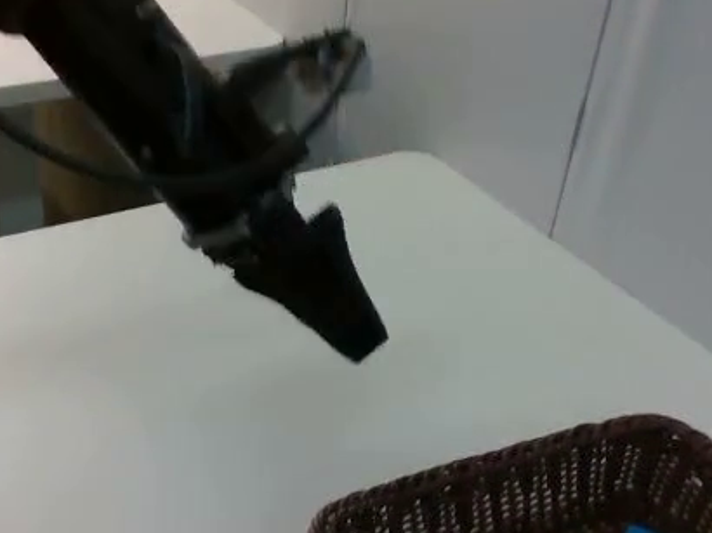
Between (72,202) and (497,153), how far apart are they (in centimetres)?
121.2

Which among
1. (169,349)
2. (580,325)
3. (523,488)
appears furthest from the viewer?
(580,325)

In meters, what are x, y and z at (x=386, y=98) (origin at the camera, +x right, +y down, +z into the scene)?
(0.035, -0.195, 1.243)

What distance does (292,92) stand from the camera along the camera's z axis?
1.698ft

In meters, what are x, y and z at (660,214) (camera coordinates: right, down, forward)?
(0.263, -0.044, 0.939)

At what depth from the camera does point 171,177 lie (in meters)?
0.47

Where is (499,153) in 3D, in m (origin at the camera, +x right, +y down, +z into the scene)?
(0.146, -0.115, 1.100)

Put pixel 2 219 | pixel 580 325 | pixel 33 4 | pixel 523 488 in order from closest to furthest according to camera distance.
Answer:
pixel 33 4 → pixel 523 488 → pixel 580 325 → pixel 2 219

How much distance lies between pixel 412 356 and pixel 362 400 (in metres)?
0.07

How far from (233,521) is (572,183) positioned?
0.50 metres

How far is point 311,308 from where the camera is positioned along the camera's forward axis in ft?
1.56

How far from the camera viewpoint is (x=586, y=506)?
721 millimetres

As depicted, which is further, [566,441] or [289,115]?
[566,441]

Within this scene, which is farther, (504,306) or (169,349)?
(504,306)

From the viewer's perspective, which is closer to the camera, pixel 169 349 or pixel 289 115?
pixel 289 115

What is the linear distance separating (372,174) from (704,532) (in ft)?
1.81

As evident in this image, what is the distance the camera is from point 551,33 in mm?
997

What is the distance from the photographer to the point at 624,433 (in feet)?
2.35

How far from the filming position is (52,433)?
75.1cm

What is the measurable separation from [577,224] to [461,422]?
29.8 cm

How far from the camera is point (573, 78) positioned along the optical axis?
38.84 inches

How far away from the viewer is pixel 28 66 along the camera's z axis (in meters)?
1.25

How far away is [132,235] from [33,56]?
412 mm
